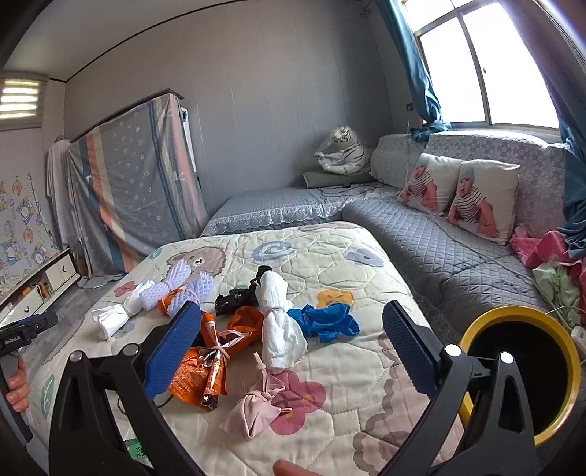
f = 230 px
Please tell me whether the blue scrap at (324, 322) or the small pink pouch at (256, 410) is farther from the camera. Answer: The blue scrap, it's more distant.
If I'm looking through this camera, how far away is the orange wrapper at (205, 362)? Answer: That's 21.6 cm.
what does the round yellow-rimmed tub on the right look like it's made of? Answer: It looks like plastic.
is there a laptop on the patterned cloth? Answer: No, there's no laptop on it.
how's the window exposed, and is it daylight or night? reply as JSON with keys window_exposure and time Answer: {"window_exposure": "overexposed", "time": "daylight"}
